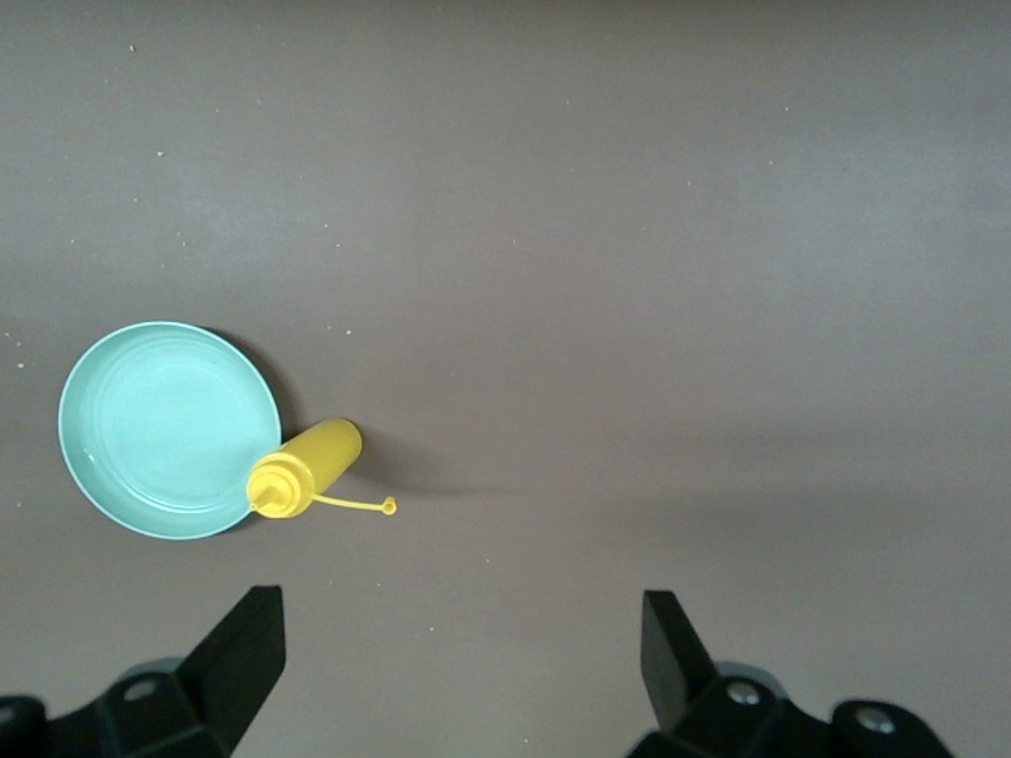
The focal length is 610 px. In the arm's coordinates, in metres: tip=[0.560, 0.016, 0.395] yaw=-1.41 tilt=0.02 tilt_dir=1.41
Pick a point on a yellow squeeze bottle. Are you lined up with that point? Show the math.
Yellow squeeze bottle: pixel (289, 477)
Where the gripper would land: (500, 399)
Error right in the image: about -0.139 m
Error up in the image: about -0.031 m
Image right, in the arm's axes = (cos(yaw), sin(yaw)) = (cos(-1.41), sin(-1.41)) = (0.160, -0.987)
Image up, in the arm's axes = (-sin(yaw), cos(yaw)) = (0.987, 0.160)
Move = error right * image right + error up * image up = -0.139 * (0.160, -0.987) + (-0.031) * (0.987, 0.160) = (-0.053, 0.132) m
Target = tip + move = (0.560, 0.016) + (-0.053, 0.132) = (0.507, 0.148) m
Distance to move = sqrt((-0.053)^2 + 0.132^2) = 0.142 m
Lined up (within 0.02 m)? 0.142 >= 0.02, so no
